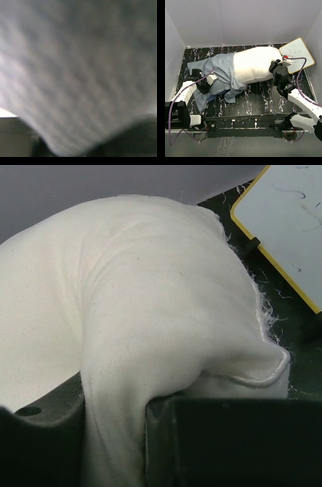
Is the spot at column 25, row 194 more in the foreground than the spot at column 105, row 443?
no
How far apart, point to point, are the spot at column 25, row 194 and the spot at column 114, row 367?
527 millimeters
distance camera the spot at column 114, row 367
80 millimeters
Which of these two is further from the camera: the spot at column 288, row 260, the spot at column 181, row 353?
the spot at column 288, row 260
